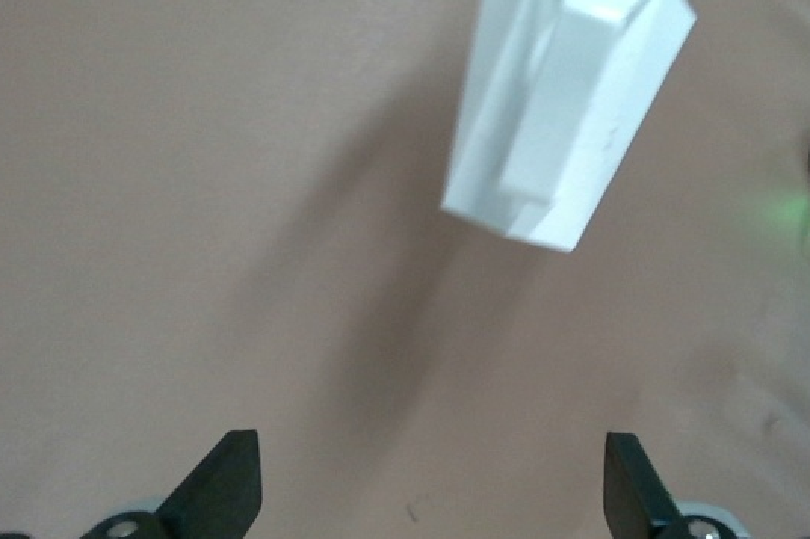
(1) The cup seen at (562,89), left of the hand or right of it?
a. right b. left
Solution: a. right
(2) Operator here: in the gripper camera, should I jog up or down to aim at the cup seen at (562,89)?
a. up b. down
Solution: a. up
(3) Forward distance along the gripper's pointing direction, fingertips to the cup seen at (562,89)?
a. 4.6cm b. 9.1cm
Solution: b. 9.1cm
